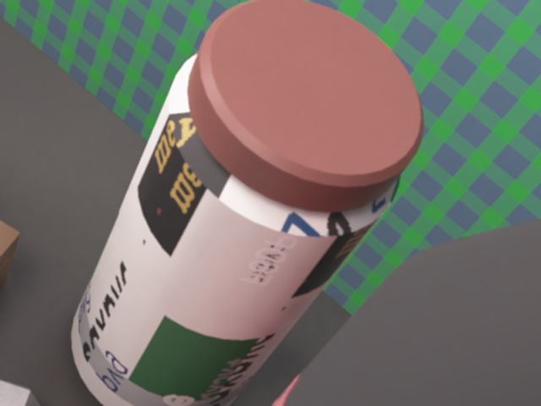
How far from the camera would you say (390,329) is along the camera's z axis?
15.3 centimetres

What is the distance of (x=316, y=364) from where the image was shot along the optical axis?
17.7 cm

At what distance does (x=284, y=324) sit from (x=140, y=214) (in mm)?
54

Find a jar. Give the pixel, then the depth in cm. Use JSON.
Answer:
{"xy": [244, 203], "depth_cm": 23.6}

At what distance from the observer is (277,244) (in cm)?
24.2

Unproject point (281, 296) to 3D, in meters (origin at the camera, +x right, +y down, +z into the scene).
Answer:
(0.003, 0.025, 0.265)

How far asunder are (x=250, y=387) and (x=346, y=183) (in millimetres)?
154

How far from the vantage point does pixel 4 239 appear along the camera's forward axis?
319 millimetres

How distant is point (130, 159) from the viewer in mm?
401

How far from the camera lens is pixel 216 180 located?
0.775 feet

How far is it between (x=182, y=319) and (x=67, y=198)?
0.398 feet

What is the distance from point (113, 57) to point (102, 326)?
0.624 m

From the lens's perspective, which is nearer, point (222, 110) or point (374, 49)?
point (222, 110)

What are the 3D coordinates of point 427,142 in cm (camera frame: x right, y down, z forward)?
(11.9, -4.6, 74.8)

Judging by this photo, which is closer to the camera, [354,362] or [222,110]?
[354,362]

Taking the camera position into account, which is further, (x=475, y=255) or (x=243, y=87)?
(x=243, y=87)

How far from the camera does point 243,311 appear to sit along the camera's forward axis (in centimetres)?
26.8

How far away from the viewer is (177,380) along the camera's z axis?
303mm
